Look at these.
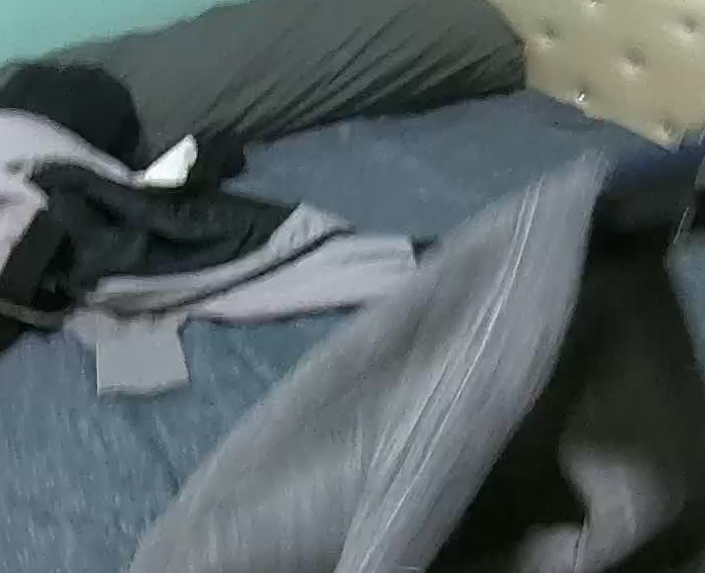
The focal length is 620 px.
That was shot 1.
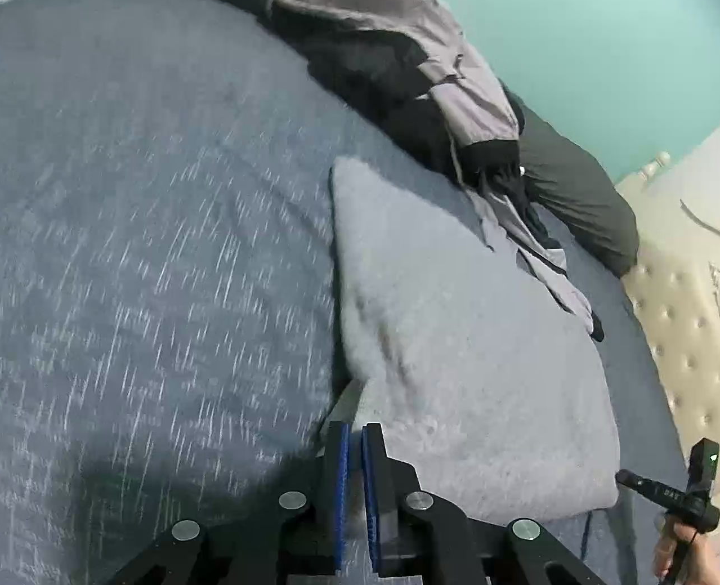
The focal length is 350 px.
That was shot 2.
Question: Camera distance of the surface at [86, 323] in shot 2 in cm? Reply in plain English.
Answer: Approximately 12.2 centimeters.

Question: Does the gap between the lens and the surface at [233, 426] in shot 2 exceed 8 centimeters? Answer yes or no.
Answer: Yes.

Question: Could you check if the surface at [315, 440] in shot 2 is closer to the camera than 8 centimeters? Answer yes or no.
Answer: No.

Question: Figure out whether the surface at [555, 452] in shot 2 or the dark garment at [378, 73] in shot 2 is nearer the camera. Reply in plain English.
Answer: I'd say the surface at [555, 452] in shot 2.

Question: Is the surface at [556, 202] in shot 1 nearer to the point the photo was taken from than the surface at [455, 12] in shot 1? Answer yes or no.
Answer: Yes.

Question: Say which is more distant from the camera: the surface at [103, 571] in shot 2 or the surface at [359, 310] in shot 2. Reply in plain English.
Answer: The surface at [359, 310] in shot 2 sits farther back.

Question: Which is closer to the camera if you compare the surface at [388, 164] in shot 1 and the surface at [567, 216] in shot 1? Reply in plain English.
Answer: Pretty sure it's the surface at [567, 216] in shot 1.

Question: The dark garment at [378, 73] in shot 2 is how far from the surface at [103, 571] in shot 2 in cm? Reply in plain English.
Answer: It's about 54.2 centimeters.

